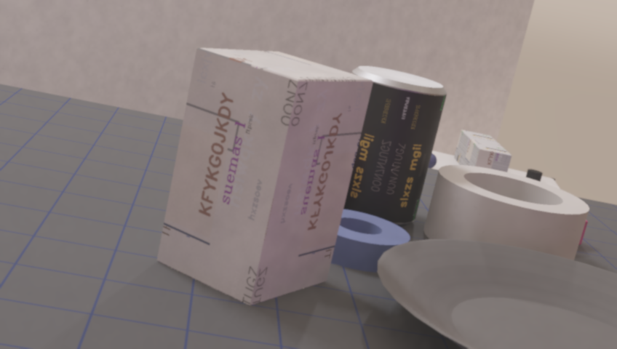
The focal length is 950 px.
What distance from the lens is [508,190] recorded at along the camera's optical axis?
2.488 feet

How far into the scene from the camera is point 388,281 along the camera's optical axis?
0.53 meters

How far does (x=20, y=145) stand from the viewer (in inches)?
28.39

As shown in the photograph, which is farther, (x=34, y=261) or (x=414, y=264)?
(x=414, y=264)

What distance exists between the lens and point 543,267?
63.7 centimetres

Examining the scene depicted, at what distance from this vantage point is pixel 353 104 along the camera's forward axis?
1.752 ft

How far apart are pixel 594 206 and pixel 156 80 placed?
146.18 inches

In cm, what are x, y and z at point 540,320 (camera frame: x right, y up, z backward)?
(14.0, -8.8, -57.6)

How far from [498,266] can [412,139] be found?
4.86 inches

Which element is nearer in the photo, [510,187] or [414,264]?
[414,264]

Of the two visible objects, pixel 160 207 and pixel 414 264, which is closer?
pixel 414 264

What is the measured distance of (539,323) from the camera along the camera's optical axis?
0.57 m

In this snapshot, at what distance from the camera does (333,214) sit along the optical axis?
0.55 metres

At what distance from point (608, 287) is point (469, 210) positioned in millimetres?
109

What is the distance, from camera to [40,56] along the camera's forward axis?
4102mm

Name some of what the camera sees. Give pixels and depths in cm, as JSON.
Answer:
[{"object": "can", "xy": [394, 145], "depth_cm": 69.8}]

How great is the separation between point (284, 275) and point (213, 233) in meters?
0.05

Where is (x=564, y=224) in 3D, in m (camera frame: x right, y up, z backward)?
(0.181, -0.035, -0.675)
